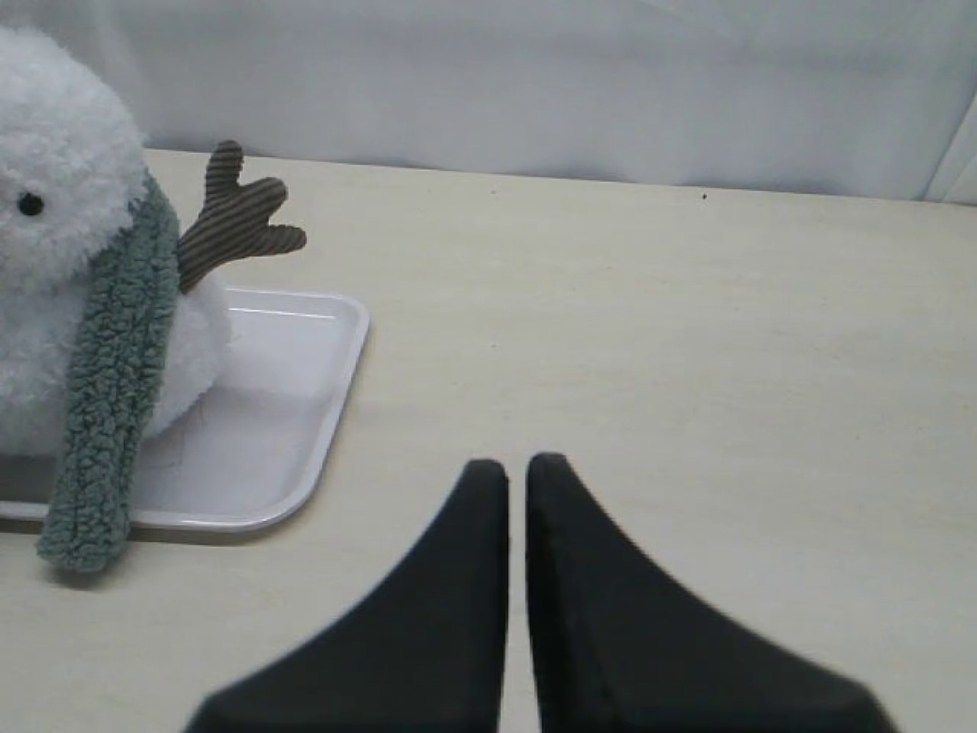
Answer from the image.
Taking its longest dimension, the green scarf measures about 17 centimetres.
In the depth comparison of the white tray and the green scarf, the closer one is the green scarf.
